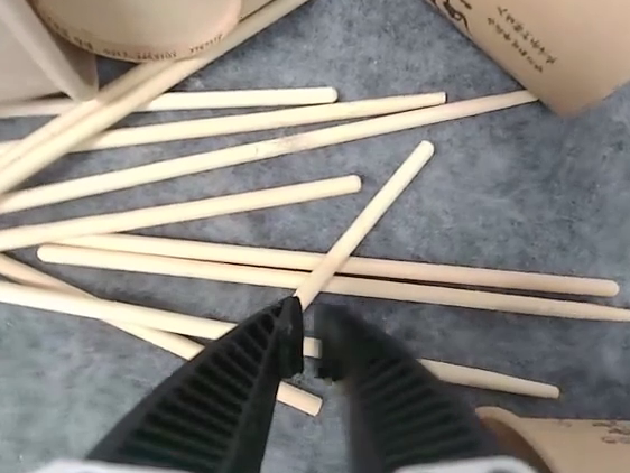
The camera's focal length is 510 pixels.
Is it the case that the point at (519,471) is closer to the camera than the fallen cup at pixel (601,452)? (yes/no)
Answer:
Yes
